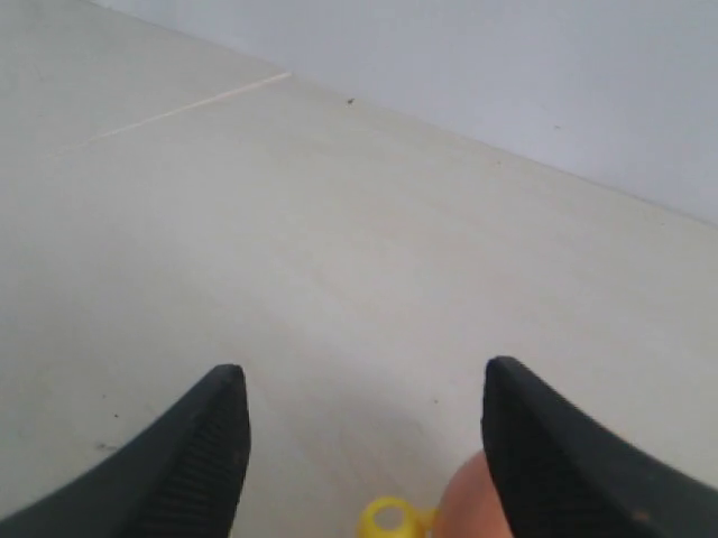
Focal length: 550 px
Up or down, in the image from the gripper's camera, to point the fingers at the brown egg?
down
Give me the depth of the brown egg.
157 millimeters
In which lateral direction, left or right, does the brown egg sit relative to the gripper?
right
